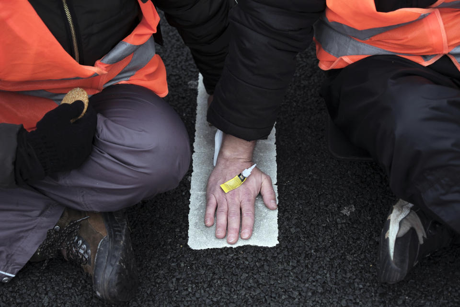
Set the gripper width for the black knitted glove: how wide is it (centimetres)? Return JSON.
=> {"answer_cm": 9.3}
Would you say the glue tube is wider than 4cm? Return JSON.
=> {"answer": false}
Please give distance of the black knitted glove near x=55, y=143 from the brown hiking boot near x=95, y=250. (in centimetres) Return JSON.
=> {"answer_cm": 21.4}
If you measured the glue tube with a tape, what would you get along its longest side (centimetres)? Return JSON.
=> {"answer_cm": 7.9}
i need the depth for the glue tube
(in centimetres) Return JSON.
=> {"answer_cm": 127.7}
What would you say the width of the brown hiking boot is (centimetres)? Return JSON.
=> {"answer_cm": 11.8}
